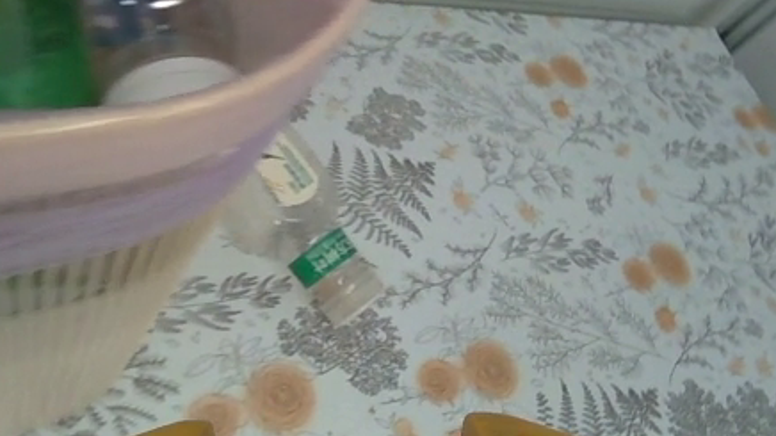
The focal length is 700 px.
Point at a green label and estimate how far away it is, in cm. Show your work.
Pixel: (335, 248)
Endpoints: (298, 276), (348, 239)
Span in pixels = sqrt((348 - 298)**2 + (276 - 239)**2) = 62 px
True span ~ 3.7 cm
Depth = focal length * true span / span in pixels = 700 * 3.7 / 62 = 41.8 cm
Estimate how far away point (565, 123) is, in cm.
62.3
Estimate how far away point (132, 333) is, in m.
0.266
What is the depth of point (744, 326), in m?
0.572
